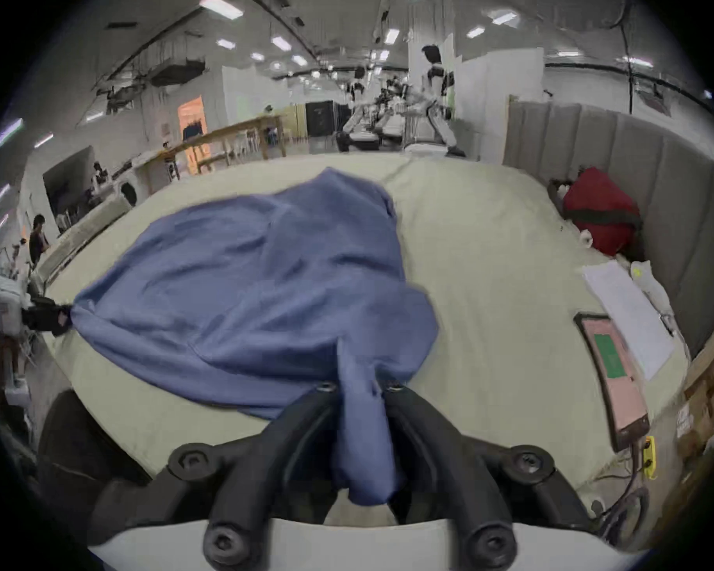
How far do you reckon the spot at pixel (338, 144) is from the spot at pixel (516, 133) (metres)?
I get 3.152 m.

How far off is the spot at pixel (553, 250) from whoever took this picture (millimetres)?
Approximately 272 mm.

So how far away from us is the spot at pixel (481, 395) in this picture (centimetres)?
Looks like 14.1 cm.

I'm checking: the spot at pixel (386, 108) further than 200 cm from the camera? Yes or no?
Yes

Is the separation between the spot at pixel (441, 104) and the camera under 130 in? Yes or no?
Yes

